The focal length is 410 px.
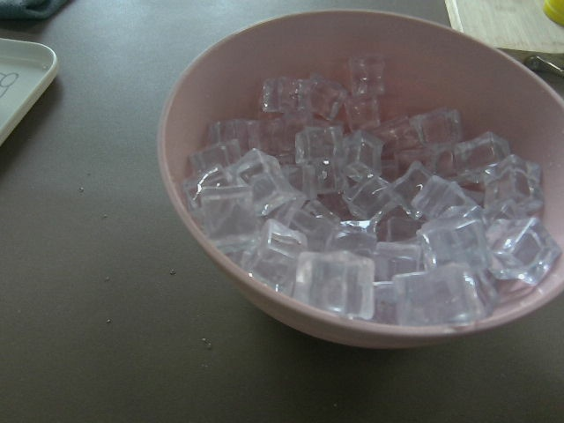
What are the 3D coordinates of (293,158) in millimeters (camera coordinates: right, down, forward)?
(7, -34, 249)

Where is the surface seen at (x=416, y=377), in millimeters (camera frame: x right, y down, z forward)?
(72, 88, 220)

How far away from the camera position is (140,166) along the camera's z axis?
11.70 inches

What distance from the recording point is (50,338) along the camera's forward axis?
8.82 inches

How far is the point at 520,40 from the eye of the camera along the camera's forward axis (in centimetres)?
38.1

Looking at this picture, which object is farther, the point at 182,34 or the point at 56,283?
the point at 182,34

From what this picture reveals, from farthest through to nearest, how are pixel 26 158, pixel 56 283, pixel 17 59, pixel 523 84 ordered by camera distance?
pixel 17 59
pixel 26 158
pixel 56 283
pixel 523 84

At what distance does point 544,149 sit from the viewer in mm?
209

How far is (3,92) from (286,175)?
0.870 feet

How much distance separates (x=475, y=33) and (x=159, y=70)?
295mm

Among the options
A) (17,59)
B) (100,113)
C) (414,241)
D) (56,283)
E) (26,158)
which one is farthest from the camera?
(17,59)

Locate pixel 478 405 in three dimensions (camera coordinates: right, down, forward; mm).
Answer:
(102, 100, 213)

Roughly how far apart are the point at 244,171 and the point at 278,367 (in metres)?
0.106

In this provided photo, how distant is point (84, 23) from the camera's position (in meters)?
0.399

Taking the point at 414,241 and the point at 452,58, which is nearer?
the point at 414,241

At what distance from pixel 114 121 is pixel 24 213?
9.8 centimetres

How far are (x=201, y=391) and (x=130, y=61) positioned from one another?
29.2 cm

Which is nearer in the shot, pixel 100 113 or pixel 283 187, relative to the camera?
pixel 283 187

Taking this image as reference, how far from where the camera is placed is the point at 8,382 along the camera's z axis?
210 mm

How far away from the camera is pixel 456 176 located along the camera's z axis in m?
0.234

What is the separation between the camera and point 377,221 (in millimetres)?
225

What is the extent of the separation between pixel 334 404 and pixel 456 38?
0.215 meters

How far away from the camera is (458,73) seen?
0.247 meters
